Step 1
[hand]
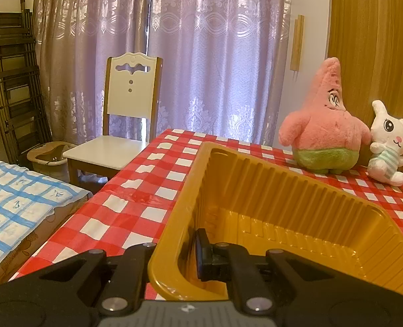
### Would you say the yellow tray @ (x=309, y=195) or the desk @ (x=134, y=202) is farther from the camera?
the desk

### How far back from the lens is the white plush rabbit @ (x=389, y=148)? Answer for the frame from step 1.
43.6 cm

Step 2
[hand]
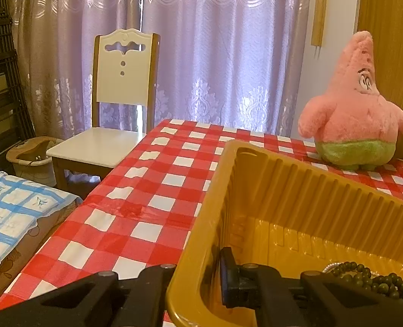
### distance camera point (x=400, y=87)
45.3 cm

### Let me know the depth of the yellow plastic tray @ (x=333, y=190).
24.0 cm

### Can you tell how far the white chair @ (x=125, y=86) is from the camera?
139.0 cm

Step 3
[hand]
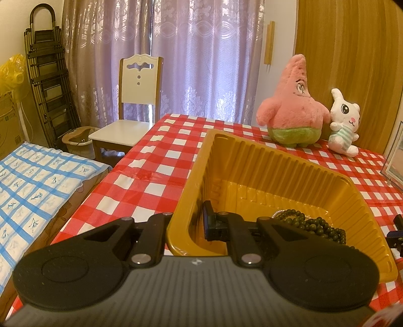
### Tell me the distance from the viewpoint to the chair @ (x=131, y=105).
146.9 cm

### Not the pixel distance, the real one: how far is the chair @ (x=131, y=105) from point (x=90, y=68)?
61.3 cm

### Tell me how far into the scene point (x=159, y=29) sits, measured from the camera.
113.2 cm

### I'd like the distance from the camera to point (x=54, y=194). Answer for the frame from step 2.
78.5 cm

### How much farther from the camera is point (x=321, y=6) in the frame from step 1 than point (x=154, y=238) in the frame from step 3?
43.6 cm

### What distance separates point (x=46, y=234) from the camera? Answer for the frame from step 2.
68.9 cm

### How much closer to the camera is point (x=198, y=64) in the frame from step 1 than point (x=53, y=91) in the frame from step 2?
26.8 cm

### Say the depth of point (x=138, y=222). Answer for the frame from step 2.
29.4 cm

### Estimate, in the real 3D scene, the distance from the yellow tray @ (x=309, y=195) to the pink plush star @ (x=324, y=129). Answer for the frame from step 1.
23.2 cm

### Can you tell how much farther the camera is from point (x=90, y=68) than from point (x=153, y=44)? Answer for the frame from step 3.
20.3 cm

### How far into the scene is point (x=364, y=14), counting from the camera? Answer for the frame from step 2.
42.2 cm

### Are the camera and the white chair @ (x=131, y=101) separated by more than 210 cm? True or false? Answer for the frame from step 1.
false

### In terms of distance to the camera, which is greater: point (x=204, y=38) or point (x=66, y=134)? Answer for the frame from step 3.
point (x=66, y=134)

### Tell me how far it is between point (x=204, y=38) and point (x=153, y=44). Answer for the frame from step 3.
38.8 cm

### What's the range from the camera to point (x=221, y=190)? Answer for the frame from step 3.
25.5 cm

